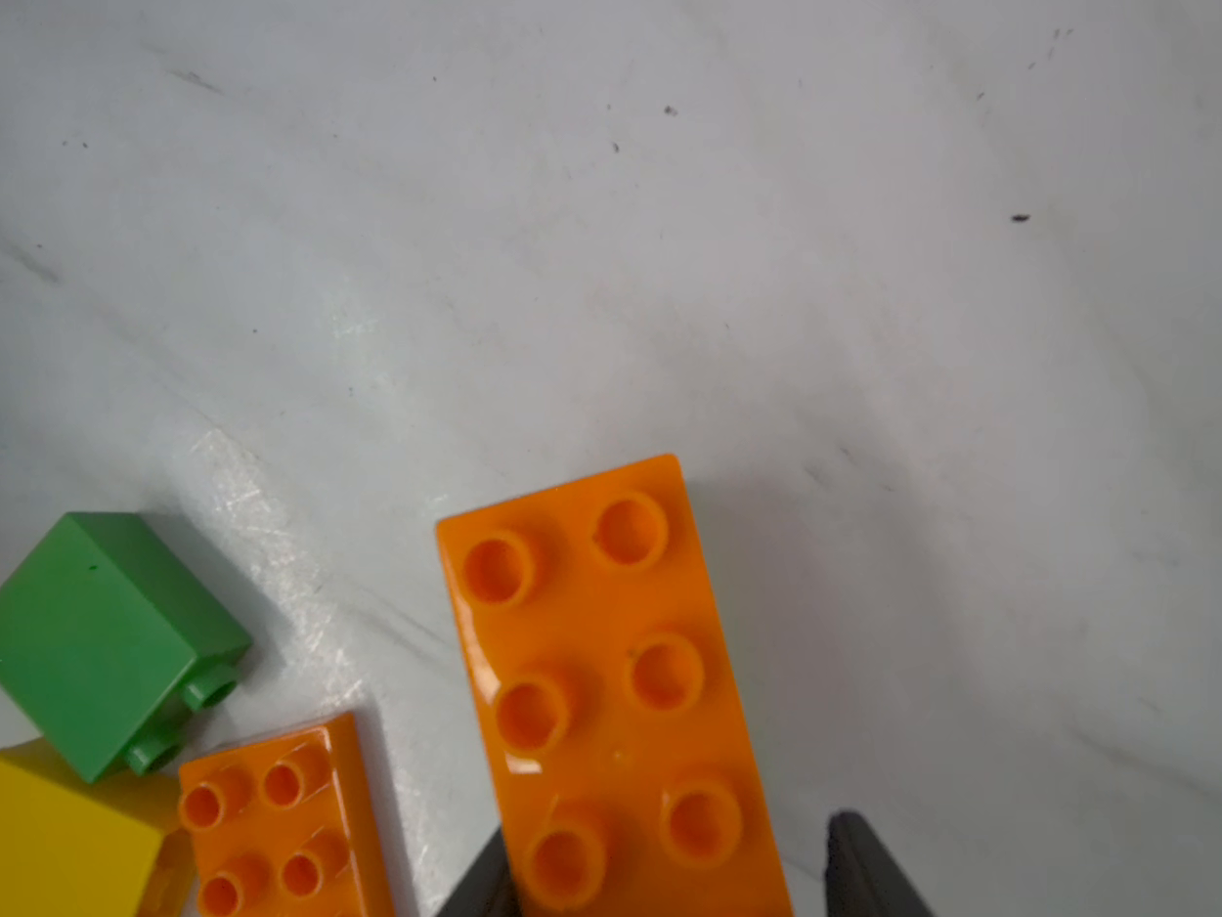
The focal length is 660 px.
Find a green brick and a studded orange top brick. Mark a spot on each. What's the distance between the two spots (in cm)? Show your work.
Green brick: at (107, 638), depth ≈ 12.4 cm
Studded orange top brick: at (608, 707), depth ≈ 7.7 cm
Difference in the image plane ≈ 10.0 cm
Depth difference = 12.4 - 7.7 = 4.7 cm
Distance = √(difference in the image plane² + depth difference²) = √(10.0² + 4.7²) = 11.0 cm
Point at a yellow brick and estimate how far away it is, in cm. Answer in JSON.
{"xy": [67, 862], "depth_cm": 12.2}
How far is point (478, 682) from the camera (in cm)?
7.8
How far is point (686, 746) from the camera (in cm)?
7.6
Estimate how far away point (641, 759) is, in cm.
7.6
